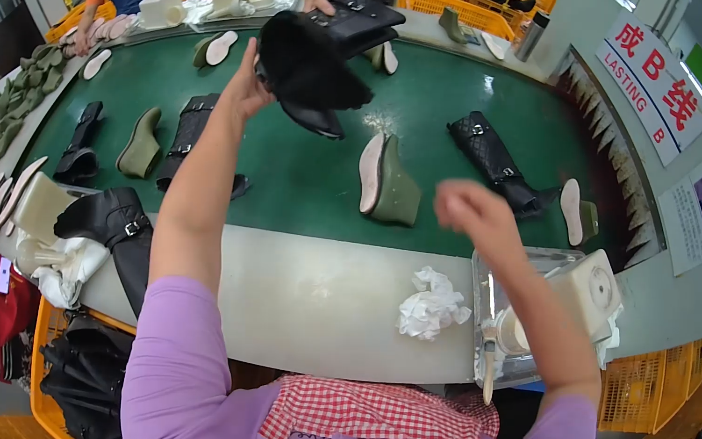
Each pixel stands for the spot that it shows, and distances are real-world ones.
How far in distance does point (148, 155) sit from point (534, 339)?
0.871 metres

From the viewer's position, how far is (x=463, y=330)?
18.65 inches

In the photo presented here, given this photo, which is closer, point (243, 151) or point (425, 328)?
point (425, 328)

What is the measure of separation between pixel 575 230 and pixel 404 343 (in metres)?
0.597

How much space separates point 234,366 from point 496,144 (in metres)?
0.856

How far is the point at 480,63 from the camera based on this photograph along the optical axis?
3.438ft

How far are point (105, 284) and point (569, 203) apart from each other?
1.208 m

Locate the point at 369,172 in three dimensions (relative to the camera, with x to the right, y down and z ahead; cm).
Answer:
(4.1, -10.2, 62.5)

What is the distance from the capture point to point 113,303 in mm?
423

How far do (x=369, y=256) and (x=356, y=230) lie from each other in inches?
2.94

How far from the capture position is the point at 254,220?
0.594 m

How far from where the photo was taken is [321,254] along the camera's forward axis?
0.533 metres

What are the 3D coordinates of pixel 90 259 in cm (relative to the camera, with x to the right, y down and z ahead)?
(-54.1, 8.1, 41.3)

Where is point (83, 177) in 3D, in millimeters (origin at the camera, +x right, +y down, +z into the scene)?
(-801, -135, 579)

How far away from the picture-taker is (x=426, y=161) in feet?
2.213

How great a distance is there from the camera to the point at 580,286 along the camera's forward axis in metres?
0.369

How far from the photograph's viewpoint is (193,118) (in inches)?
24.81

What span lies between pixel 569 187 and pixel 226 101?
35.65 inches

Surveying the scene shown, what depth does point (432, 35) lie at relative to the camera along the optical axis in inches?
38.21
